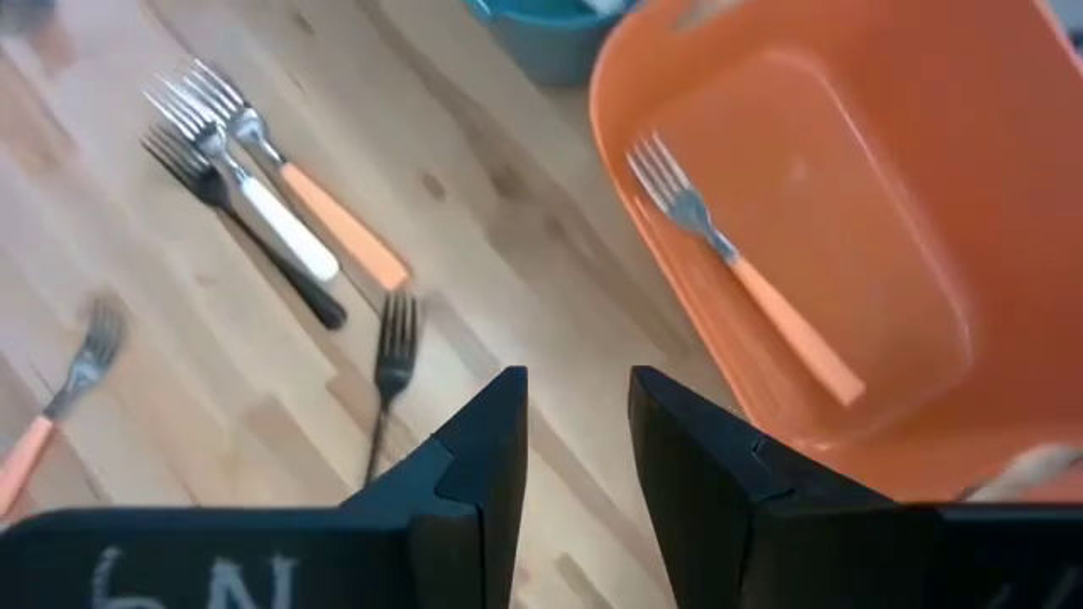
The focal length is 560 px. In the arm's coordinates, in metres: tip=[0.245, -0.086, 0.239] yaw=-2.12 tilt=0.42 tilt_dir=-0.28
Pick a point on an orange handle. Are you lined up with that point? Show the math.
Orange handle: at (362, 244)
Where the gripper would land: (603, 348)
Error right in the image ≈ -0.155 m
Error up in the image ≈ 0.068 m
Image right, in the arm's axes = (cos(yaw), sin(yaw)) = (cos(-2.12), sin(-2.12)) = (-0.522, -0.853)
Image up, in the arm's axes = (-sin(yaw), cos(yaw)) = (0.853, -0.522)
Move = error right × image right + error up × image up = -0.155 × (-0.522, -0.853) + 0.068 × (0.853, -0.522) = (0.139, 0.097) m
New position = tip + move = (0.245, -0.086) + (0.139, 0.097) = (0.384, 0.011) m
Distance to move = √(0.139² + 0.097²) = 0.169 m
Lined up (within 0.02 m)? 0.169 ≥ 0.02, so no
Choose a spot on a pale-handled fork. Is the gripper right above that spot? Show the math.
Pale-handled fork: at (655, 168)
Where the gripper would land: (603, 348)
Error right in the image ≈ 0.034 m
Error up in the image ≈ 0.113 m
Image right, in the arm's axes = (cos(yaw), sin(yaw)) = (cos(-2.12), sin(-2.12)) = (-0.522, -0.853)
Image up, in the arm's axes = (-sin(yaw), cos(yaw)) = (0.853, -0.522)
Move = error right × image right + error up × image up = 0.034 × (-0.522, -0.853) + 0.113 × (0.853, -0.522) = (0.079, -0.088) m
New position = tip + move = (0.245, -0.086) + (0.079, -0.088) = (0.324, -0.174) m
Distance to move = √(0.079² + (-0.088)²) = 0.118 m
Lined up (within 0.02 m)? 0.118 ≥ 0.02, so no
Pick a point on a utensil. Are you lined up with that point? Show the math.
Utensil: at (186, 163)
Where the gripper would land: (603, 348)
Error right in the image ≈ -0.278 m
Error up in the image ≈ 0.124 m
Image right, in the arm's axes = (cos(yaw), sin(yaw)) = (cos(-2.12), sin(-2.12)) = (-0.522, -0.853)
Image up, in the arm's axes = (-sin(yaw), cos(yaw)) = (0.853, -0.522)
Move = error right × image right + error up × image up = -0.278 × (-0.522, -0.853) + 0.124 × (0.853, -0.522) = (0.251, 0.172) m
New position = tip + move = (0.245, -0.086) + (0.251, 0.172) = (0.496, 0.086) m
Distance to move = √(0.251² + 0.172²) = 0.304 m
Lined up (within 0.02 m)? 0.304 ≥ 0.02, so no
